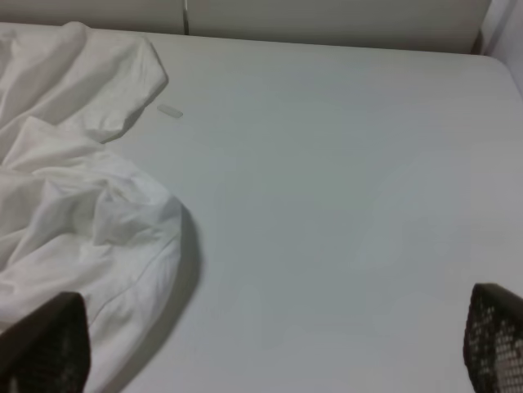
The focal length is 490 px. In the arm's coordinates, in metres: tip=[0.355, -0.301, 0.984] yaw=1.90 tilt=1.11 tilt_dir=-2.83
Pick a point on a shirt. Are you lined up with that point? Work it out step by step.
Shirt: pixel (73, 212)
Where the gripper would land if it went straight down: below the image
Gap right in the image ≈ -0.153 m
Gap up in the image ≈ 0.211 m
Image right, in the arm's axes = (cos(yaw), sin(yaw)) = (cos(1.90), sin(1.90)) = (-0.323, 0.946)
Image up, in the arm's axes = (-sin(yaw), cos(yaw)) = (-0.946, -0.323)
Move = gap right × image right + gap up × image up = -0.153 × (-0.323, 0.946) + 0.211 × (-0.946, -0.323) = (-0.150, -0.213) m
Goal = tip + move = (0.355, -0.301) + (-0.150, -0.213) = (0.205, -0.514) m
Length of the move = √((-0.150)² + (-0.213)²) = 0.261 m
Lined up (within 0.02 m)? 0.261 ≥ 0.02, so no
